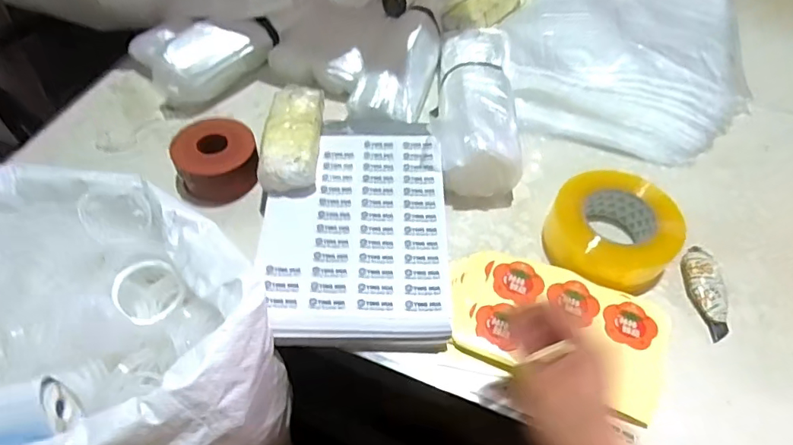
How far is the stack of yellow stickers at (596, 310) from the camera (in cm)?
52.3
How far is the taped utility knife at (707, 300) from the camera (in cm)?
54.6
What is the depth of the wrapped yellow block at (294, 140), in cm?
59.6
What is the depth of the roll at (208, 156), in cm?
61.0
